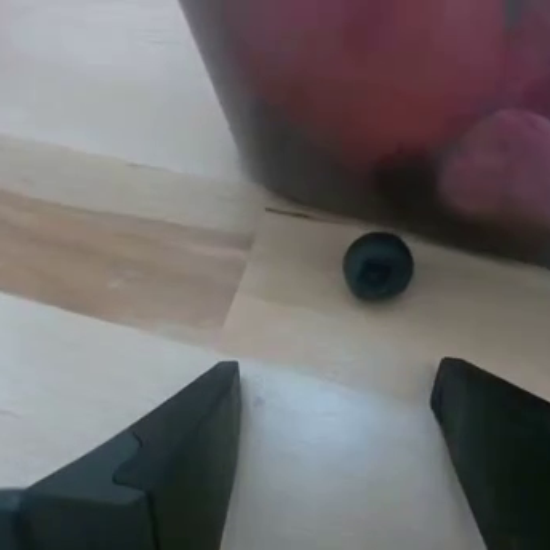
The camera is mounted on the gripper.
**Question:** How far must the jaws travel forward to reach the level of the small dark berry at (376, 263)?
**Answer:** roughly 0.8 centimeters

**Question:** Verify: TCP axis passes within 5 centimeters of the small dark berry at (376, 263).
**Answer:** yes

